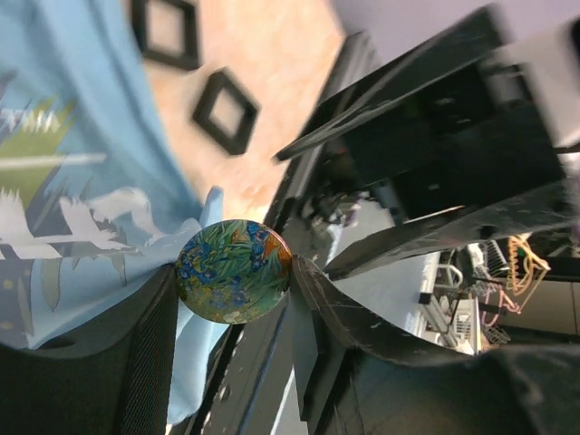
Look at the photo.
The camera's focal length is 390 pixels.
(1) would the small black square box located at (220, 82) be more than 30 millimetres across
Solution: yes
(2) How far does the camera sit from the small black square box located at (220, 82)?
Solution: 43.0 centimetres
